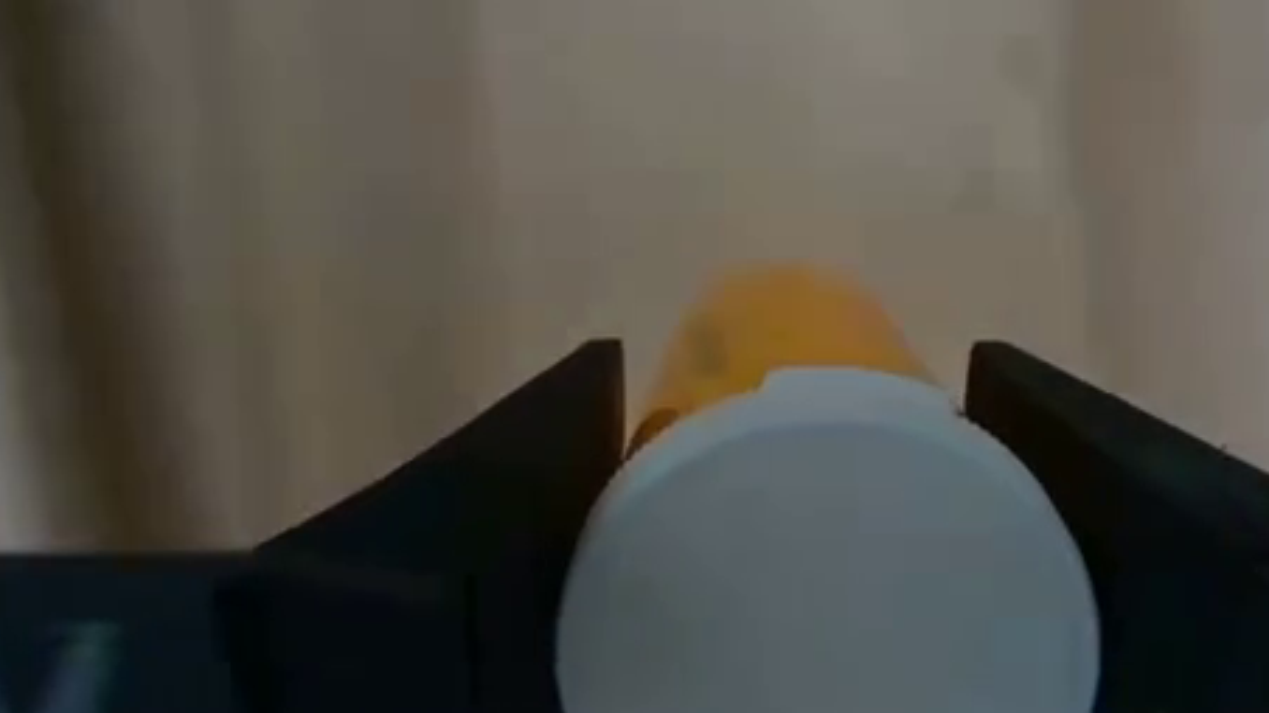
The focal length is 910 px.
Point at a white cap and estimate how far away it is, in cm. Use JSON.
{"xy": [826, 574], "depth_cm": 6.6}
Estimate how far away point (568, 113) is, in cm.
17.2
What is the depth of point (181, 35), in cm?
17.2
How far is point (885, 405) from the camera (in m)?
0.067
